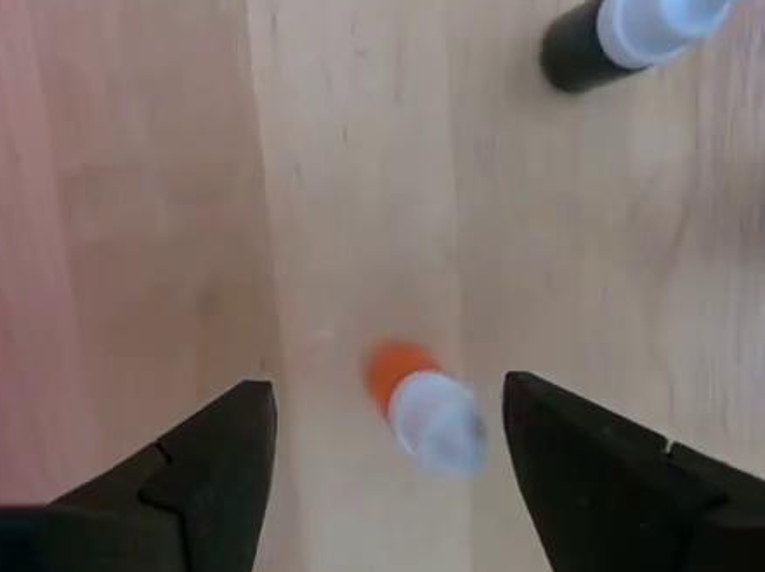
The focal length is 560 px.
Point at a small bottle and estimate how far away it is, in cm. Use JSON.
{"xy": [429, 406], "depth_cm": 11.3}
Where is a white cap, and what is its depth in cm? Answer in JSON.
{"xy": [656, 16], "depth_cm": 10.3}
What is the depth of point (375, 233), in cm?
14.3
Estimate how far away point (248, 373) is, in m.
0.14
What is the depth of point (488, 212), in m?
0.15
